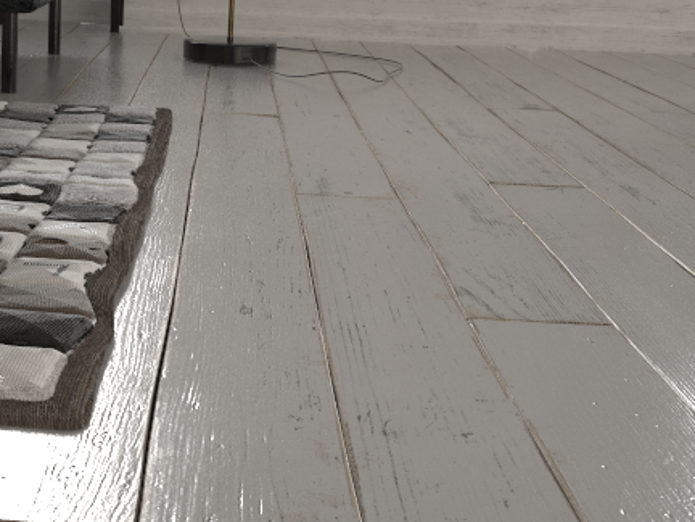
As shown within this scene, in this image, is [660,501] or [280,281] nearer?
[660,501]

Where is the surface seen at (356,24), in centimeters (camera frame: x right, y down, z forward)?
(3, -78, 469)

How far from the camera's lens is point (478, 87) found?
359 centimetres

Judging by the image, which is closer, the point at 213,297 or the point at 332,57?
the point at 213,297

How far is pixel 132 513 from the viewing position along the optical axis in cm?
101

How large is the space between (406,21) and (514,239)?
9.36ft

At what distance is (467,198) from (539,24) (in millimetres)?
2666

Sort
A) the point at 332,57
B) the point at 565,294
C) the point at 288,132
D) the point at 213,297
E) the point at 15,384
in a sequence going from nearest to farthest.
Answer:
1. the point at 15,384
2. the point at 213,297
3. the point at 565,294
4. the point at 288,132
5. the point at 332,57

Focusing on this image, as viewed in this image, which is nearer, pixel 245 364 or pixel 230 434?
pixel 230 434

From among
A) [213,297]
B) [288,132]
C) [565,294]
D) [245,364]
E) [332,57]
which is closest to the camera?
[245,364]

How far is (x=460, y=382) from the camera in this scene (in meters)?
1.34

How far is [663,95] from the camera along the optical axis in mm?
3623

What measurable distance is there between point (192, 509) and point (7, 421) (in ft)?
0.71

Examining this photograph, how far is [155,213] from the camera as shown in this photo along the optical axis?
6.42 ft

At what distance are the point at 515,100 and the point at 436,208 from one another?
1.33 m

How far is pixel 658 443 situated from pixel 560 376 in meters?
0.17

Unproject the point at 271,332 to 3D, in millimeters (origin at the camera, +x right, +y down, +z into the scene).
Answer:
(-78, 72, 1458)

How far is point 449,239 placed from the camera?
1923mm

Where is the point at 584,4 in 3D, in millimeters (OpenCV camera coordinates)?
(770, -841, 4740)

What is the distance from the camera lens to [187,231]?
6.10 ft

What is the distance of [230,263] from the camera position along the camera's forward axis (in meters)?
1.71

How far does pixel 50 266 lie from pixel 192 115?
4.53ft

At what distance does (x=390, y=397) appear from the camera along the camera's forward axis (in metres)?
1.29
